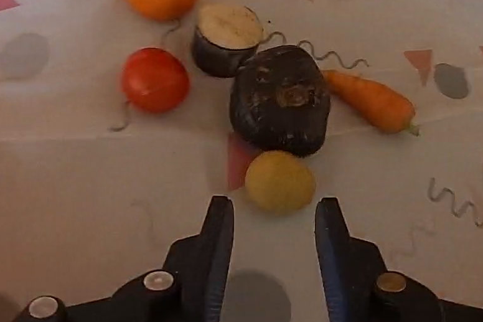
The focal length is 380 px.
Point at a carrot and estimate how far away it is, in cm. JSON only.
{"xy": [373, 100], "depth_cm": 18.8}
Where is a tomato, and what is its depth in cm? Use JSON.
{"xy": [155, 80], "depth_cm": 15.2}
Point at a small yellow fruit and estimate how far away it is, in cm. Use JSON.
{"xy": [281, 184], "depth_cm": 14.7}
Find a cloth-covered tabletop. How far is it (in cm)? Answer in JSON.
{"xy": [399, 47], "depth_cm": 23.4}
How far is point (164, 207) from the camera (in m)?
0.145
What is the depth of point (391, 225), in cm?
16.8
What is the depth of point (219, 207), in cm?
10.4
